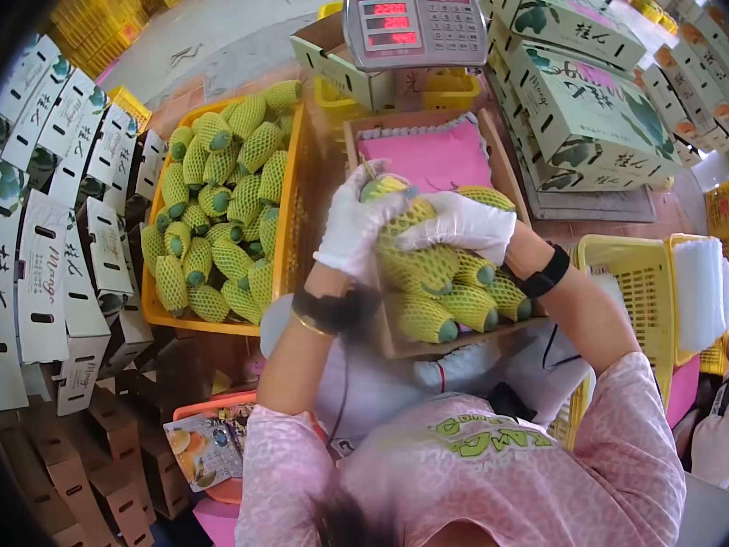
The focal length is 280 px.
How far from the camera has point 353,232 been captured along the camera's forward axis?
245 mm

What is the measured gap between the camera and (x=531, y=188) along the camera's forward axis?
0.596 metres

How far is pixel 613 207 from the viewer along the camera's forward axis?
0.595m

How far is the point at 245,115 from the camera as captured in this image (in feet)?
1.656

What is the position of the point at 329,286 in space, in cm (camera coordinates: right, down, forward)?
(-3.3, 1.2, 26.7)

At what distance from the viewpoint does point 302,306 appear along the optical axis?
0.941 ft

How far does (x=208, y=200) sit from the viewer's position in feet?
1.798

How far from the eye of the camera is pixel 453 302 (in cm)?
41.8

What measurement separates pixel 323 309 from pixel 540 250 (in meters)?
0.230

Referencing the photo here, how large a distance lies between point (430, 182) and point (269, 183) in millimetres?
340

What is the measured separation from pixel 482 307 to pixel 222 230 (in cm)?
57.1

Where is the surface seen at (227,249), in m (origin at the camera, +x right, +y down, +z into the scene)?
(-0.302, -0.053, 0.560)

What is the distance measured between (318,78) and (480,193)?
488 millimetres

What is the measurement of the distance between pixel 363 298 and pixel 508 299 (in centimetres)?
26.1

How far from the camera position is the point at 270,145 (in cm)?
54.6

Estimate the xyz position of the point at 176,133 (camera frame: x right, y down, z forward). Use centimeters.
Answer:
(-49.2, -35.5, 53.0)

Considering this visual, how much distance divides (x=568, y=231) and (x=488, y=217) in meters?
0.801

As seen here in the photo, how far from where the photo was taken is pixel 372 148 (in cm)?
51.3
